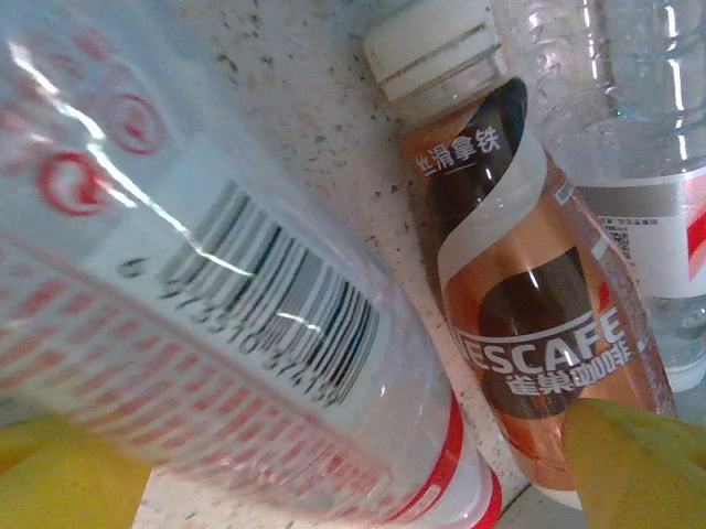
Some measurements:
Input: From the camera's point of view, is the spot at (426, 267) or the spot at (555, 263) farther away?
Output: the spot at (426, 267)
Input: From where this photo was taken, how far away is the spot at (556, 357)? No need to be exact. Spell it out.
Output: twelve centimetres
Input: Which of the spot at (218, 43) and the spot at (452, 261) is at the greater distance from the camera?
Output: the spot at (452, 261)
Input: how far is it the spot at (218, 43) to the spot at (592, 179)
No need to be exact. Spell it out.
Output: twelve centimetres
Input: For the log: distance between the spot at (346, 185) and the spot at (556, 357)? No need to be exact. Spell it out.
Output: eight centimetres
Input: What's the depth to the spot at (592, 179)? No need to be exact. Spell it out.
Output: fourteen centimetres
